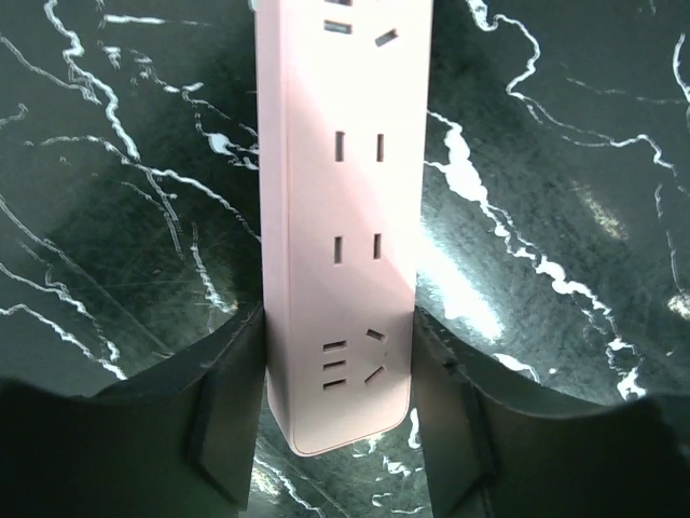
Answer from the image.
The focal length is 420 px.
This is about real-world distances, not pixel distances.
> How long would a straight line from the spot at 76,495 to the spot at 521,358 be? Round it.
16 cm.
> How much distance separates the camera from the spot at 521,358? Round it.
17 cm.
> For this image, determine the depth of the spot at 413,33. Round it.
11 cm.
